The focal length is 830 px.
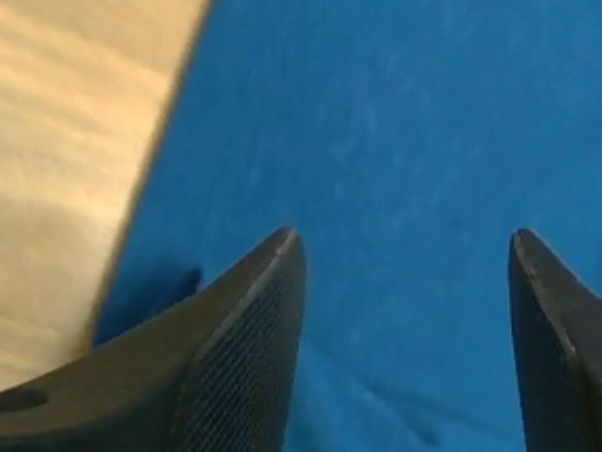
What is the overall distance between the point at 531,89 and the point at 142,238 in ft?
0.525

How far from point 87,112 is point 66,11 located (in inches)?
1.04

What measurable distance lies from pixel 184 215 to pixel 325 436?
3.09 inches

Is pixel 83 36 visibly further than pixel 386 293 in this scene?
No

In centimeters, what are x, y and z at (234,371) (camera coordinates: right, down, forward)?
(-0.6, 1.5, 8.9)

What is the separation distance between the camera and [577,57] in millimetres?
320

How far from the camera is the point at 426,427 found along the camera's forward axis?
28.0 cm

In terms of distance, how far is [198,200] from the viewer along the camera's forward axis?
9.44 inches

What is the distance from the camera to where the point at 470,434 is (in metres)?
0.291

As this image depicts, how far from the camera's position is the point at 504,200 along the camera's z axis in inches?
11.83

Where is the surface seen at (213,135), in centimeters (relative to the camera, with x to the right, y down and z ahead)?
(-2.4, -2.6, 24.1)

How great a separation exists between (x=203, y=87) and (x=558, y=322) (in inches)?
6.40

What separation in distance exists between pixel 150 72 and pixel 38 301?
0.066m

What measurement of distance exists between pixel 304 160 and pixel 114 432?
194mm

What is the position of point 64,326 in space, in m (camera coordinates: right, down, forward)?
(-0.059, 0.025, 0.223)

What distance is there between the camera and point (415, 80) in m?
0.278

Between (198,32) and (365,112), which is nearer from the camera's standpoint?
(198,32)

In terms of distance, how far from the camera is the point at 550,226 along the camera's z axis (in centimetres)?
31.3

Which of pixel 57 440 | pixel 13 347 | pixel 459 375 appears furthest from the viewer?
pixel 459 375

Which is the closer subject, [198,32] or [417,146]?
[198,32]

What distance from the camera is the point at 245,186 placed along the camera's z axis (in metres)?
0.247

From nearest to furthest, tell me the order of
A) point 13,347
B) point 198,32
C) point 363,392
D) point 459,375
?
point 13,347 → point 198,32 → point 363,392 → point 459,375

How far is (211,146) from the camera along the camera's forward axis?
0.241 m
